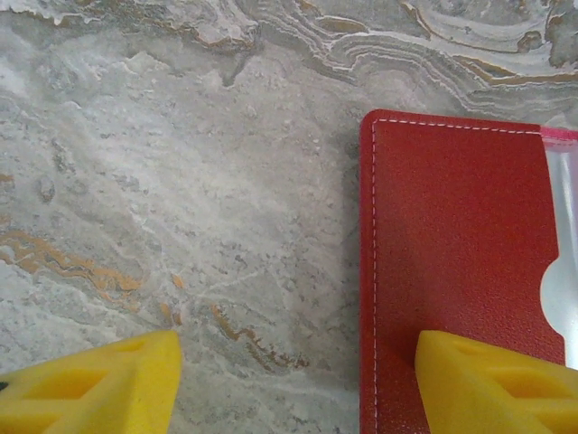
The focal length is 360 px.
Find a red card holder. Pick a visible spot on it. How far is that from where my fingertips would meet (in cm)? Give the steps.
Where the fingertips would meet: pixel (298, 351), depth ≈ 9.3 cm
Red card holder: pixel (458, 225), depth ≈ 10.2 cm
Forward = object depth - fingertip depth = 10.2 - 9.3 = 0.9 cm
Right of the fingertips ≈ 4.6 cm
Down from the fingertips ≈ -3.3 cm
Straight-line distance = √(forward² + right² + down²) = √(0.9² + 4.6² + (-3.3)²) = 5.7 cm
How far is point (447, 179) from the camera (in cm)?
10.4
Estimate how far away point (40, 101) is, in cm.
10.6
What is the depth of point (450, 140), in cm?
10.5
